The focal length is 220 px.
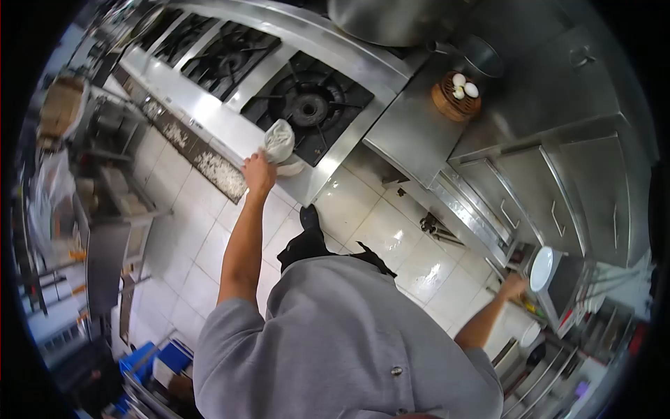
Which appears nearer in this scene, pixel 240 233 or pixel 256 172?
pixel 240 233

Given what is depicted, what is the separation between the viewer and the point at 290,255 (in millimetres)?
605

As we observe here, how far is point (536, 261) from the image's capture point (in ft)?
1.765

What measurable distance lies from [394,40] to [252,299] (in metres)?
0.750

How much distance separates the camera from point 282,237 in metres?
1.323

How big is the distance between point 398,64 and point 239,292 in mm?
683

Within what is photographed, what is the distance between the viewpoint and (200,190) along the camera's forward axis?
1.268m

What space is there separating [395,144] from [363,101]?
17.5 centimetres

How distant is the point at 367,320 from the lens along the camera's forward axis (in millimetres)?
250

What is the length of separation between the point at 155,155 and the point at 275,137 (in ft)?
4.832

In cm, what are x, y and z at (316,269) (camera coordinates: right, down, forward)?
(-5.1, 12.1, 46.5)

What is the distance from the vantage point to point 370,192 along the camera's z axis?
1.344 m

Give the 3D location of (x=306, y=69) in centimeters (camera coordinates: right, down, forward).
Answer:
(-10.5, -46.8, 56.7)

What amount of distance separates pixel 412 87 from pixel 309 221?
3.162 ft

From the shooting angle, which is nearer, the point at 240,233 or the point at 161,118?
the point at 240,233

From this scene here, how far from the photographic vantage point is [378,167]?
4.244 ft

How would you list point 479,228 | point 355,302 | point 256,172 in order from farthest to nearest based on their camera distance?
point 479,228 > point 256,172 > point 355,302

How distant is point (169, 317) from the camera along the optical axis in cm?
130.5

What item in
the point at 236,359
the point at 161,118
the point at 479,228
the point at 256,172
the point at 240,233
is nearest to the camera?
the point at 236,359

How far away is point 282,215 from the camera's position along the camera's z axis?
1.342 meters

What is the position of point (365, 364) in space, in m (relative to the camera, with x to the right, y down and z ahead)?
(0.028, 0.159, 0.185)

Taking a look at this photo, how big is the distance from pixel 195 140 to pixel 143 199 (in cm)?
63.2

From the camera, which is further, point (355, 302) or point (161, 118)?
point (161, 118)
